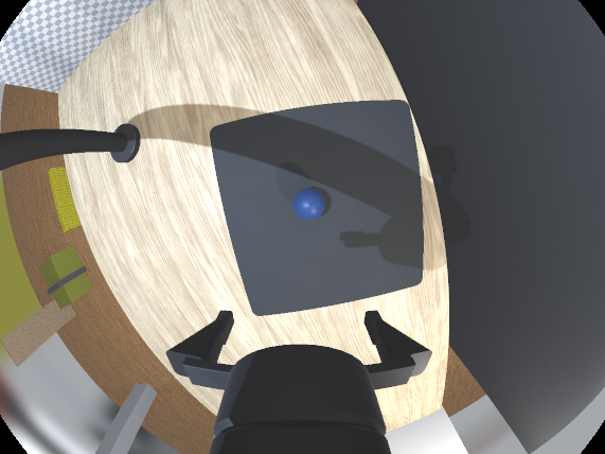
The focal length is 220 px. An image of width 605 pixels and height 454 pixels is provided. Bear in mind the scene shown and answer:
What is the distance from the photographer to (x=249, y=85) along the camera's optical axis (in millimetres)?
359

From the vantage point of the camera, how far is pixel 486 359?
606 mm

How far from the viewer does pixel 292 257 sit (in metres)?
0.441

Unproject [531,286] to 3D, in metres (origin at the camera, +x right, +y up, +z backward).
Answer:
(0.634, -0.165, -0.362)

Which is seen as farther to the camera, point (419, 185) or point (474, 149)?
point (474, 149)

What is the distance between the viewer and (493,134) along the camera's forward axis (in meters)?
0.380

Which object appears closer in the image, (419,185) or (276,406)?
(276,406)

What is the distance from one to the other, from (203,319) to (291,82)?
22.08 inches

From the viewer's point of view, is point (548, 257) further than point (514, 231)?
No

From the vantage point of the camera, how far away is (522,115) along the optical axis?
10.31 inches

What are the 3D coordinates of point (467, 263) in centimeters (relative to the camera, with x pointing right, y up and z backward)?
(64.6, -14.2, -69.2)

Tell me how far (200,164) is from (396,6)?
0.778 metres

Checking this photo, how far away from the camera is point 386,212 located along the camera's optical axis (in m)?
0.425

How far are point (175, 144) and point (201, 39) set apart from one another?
0.809ft

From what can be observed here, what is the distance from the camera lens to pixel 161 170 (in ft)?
1.280

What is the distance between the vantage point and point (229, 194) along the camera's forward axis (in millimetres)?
408

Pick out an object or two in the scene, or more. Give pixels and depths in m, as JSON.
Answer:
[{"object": "ball", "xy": [308, 204], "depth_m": 0.360}]

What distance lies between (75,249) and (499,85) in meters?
2.974
